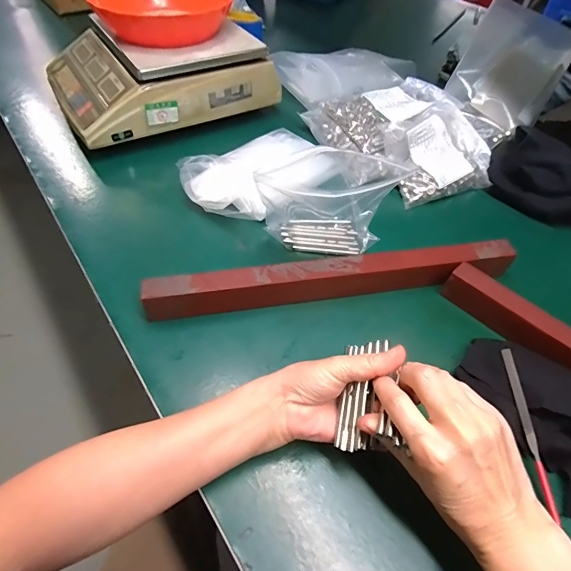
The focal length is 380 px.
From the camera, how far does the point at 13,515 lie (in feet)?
0.803

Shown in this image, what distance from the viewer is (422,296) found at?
41.5 cm

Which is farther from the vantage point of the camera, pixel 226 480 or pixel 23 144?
pixel 23 144

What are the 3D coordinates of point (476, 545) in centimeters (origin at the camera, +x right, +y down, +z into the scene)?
(11.3, 15.3, 22.6)

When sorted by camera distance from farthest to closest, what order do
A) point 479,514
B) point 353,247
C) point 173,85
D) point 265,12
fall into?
point 265,12 > point 173,85 > point 353,247 > point 479,514

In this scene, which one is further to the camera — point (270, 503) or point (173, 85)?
point (173, 85)

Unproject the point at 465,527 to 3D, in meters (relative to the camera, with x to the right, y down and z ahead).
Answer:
(0.107, 0.144, 0.228)

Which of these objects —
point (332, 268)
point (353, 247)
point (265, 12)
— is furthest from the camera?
point (265, 12)

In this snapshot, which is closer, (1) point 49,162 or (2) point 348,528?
(2) point 348,528

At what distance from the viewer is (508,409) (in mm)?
329

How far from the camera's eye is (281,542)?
0.273 metres

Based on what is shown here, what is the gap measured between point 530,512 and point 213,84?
610 mm

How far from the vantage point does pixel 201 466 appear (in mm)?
277

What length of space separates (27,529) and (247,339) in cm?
21.4

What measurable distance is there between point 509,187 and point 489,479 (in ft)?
1.445

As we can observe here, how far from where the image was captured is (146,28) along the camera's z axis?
20.12 inches

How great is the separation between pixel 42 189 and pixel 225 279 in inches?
12.97

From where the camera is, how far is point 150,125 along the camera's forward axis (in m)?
0.567

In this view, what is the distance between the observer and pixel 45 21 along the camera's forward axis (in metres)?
1.017

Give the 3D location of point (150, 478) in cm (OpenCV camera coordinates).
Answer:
(-9.4, 13.4, 26.6)

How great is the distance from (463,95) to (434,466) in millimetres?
608

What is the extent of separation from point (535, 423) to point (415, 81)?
55.2cm

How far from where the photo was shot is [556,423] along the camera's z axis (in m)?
0.305
